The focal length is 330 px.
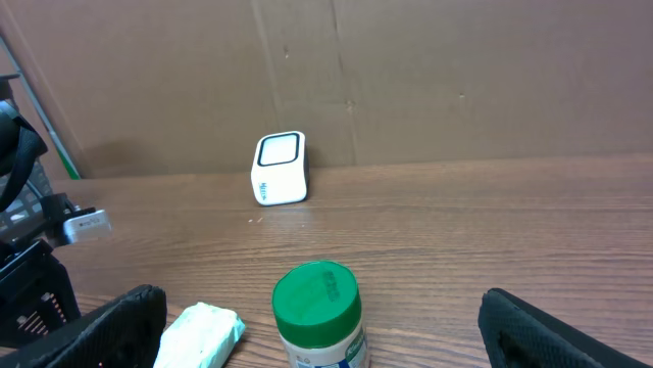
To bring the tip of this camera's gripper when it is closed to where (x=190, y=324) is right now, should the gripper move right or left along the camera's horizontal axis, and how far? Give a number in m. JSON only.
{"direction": "left", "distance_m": 0.126}

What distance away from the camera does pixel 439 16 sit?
0.498m

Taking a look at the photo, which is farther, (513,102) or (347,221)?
(513,102)

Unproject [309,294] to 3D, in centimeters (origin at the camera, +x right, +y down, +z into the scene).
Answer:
(-1.0, 8.3, 24.3)

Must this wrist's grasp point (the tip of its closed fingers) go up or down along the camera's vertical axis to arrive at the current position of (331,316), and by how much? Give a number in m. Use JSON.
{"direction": "down", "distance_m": 0.055}

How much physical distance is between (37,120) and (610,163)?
1.281 meters

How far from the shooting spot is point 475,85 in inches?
20.68

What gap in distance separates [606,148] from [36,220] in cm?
73.6

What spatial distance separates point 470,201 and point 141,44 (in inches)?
27.62

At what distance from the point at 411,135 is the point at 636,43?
0.321 m

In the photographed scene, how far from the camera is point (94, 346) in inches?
2.66

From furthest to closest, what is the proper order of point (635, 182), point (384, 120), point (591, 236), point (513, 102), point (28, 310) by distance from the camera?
point (384, 120)
point (513, 102)
point (635, 182)
point (591, 236)
point (28, 310)

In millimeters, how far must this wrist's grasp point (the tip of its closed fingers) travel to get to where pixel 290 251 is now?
346

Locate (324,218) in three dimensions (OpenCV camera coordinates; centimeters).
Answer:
(0.2, 5.3, 49.2)

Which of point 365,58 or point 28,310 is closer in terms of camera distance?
point 28,310

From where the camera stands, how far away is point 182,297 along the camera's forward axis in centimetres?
39.0

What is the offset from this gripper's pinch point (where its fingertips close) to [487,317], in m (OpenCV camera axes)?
(0.045, 0.002, -0.004)

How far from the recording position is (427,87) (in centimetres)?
54.9

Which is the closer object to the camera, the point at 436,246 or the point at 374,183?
the point at 436,246

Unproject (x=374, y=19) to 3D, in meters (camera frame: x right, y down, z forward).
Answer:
(0.082, -0.260, 0.527)

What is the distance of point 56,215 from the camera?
0.303 metres

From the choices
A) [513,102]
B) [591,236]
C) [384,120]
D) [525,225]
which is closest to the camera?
[591,236]

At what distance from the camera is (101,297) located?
1.363 feet

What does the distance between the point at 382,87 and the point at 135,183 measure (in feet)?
2.046

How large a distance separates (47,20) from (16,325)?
2.556 ft

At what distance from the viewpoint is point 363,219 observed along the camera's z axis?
0.474 meters

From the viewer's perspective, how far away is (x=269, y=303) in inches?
14.07
